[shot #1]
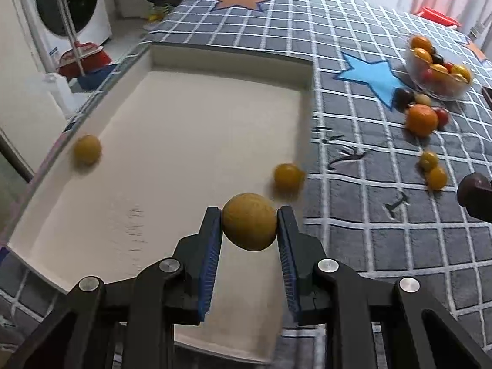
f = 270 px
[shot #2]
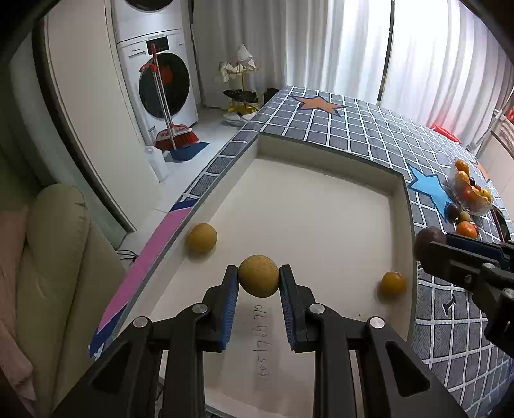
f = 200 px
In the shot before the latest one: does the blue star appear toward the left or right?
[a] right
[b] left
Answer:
[a] right
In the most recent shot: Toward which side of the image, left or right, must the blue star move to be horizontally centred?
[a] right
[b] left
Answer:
[b] left
